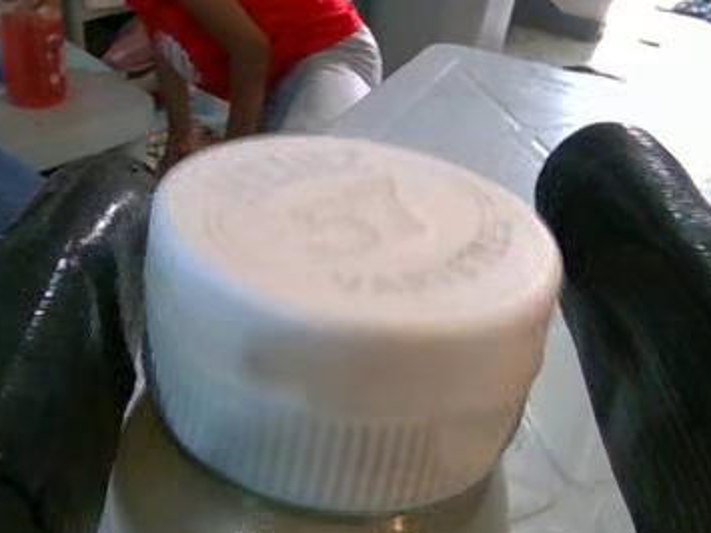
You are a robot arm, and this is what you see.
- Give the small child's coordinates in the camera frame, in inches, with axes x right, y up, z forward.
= (-2.8, 6.1, 38.3)
